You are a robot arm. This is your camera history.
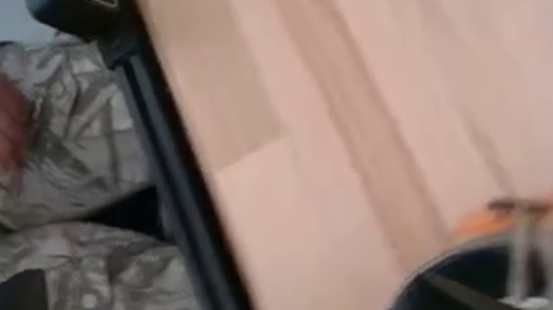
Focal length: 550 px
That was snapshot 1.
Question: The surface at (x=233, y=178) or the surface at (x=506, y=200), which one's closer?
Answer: The surface at (x=506, y=200)

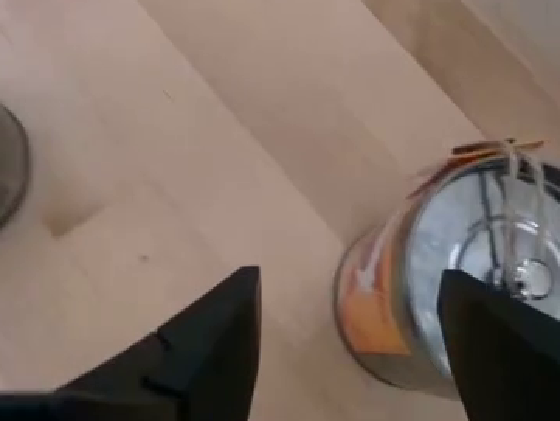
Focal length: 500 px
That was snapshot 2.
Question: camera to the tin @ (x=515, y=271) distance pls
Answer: 0.144 metres

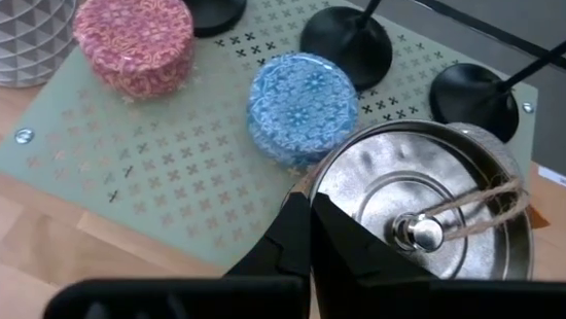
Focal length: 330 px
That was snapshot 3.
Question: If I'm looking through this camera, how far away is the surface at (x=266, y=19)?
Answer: 0.244 metres

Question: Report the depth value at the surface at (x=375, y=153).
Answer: 0.127 metres

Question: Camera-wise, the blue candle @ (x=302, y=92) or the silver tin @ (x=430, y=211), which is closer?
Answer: The silver tin

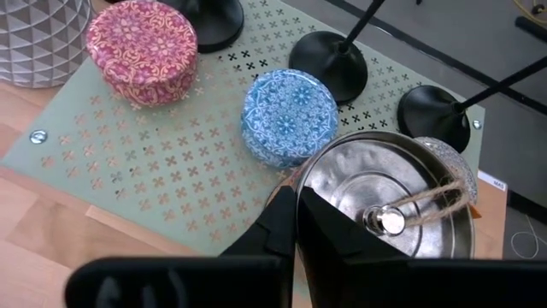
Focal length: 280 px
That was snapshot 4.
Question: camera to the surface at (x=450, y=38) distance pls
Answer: 1.765 metres

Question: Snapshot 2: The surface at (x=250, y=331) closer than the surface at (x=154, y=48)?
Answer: Yes

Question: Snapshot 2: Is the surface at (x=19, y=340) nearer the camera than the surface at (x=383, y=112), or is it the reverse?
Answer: The surface at (x=19, y=340)

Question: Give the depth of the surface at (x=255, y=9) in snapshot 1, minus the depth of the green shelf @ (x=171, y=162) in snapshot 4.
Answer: 0.097 metres

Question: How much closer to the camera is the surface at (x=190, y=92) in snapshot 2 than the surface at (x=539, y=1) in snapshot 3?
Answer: 1.557 metres

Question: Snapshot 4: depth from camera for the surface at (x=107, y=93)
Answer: 0.195 metres

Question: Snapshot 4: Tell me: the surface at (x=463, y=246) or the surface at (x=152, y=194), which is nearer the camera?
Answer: The surface at (x=463, y=246)

